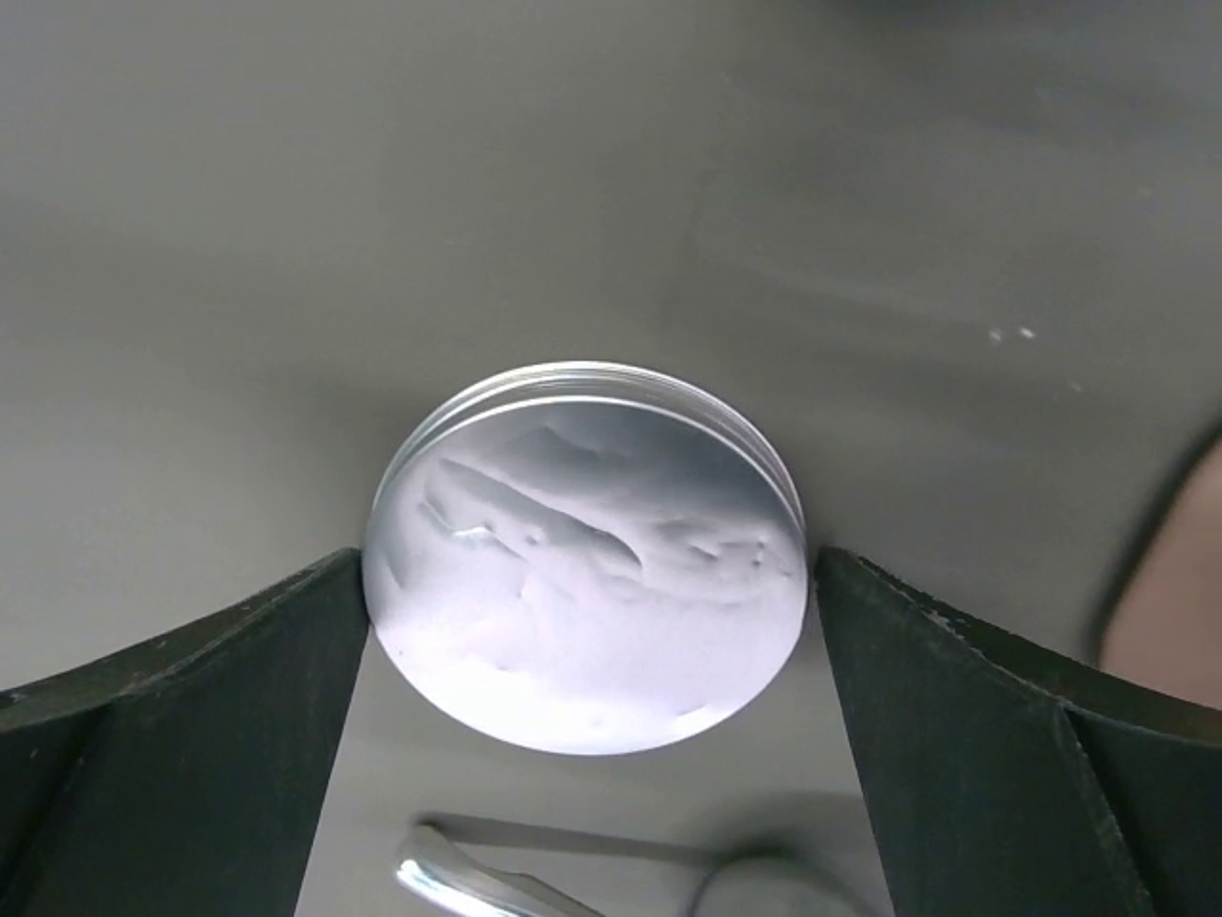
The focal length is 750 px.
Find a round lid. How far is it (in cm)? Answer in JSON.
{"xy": [575, 633], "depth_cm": 13.9}
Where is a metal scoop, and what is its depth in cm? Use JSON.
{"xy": [480, 885], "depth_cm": 17.9}
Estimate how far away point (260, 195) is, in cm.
11.8
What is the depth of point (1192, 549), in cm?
12.9
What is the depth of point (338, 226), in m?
0.12
